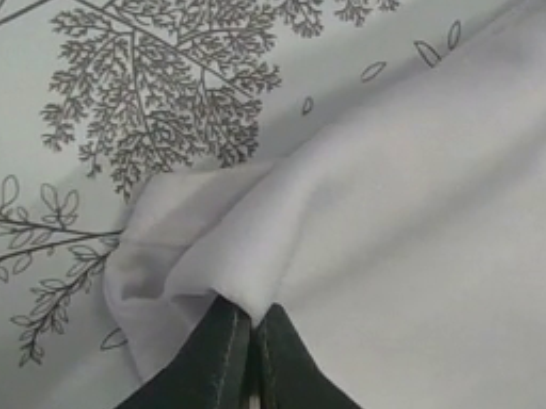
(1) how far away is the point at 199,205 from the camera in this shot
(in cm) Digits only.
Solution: 17
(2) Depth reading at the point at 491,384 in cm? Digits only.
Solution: 20
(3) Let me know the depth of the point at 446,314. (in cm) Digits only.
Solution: 19
